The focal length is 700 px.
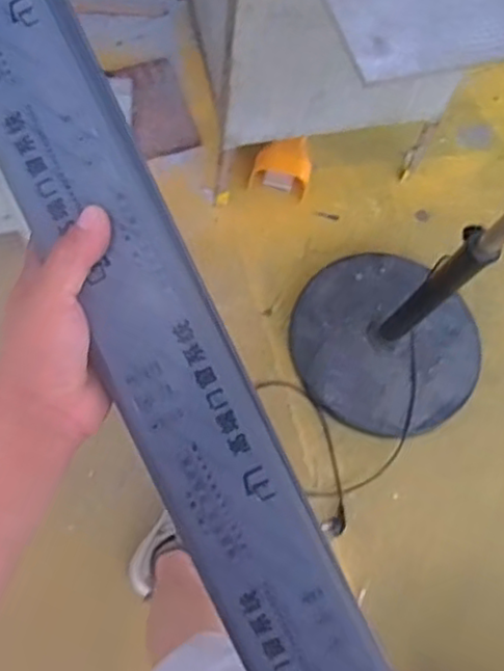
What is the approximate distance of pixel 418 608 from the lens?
1446 millimetres

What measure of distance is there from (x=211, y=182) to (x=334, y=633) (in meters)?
1.391

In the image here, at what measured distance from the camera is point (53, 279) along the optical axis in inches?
15.14

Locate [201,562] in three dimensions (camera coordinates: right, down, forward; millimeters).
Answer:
(-30, 129, 427)

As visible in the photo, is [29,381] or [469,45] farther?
[469,45]

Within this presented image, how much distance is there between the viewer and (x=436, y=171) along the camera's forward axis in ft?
5.902

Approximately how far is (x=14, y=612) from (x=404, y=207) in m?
1.282

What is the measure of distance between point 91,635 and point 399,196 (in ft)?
4.009

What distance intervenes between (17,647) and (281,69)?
1.213 meters

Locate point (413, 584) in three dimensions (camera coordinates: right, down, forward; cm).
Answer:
(30.9, 47.1, 145.4)

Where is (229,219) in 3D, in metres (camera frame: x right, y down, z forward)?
(-0.057, -0.290, 1.701)

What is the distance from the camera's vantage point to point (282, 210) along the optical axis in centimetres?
172.0

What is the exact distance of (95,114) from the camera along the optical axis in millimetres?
394

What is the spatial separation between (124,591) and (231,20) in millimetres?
1086

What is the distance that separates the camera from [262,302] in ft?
5.529

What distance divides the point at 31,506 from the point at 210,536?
0.103 meters

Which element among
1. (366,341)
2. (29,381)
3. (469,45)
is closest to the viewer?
(29,381)

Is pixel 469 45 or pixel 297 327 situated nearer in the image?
pixel 469 45

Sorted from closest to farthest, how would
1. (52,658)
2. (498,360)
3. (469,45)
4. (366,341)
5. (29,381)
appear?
(29,381) < (469,45) < (52,658) < (366,341) < (498,360)

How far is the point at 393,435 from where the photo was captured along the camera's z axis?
5.013 feet

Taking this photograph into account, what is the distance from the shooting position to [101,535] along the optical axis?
143.7cm

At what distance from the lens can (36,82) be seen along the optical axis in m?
0.390

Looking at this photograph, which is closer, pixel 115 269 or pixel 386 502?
pixel 115 269
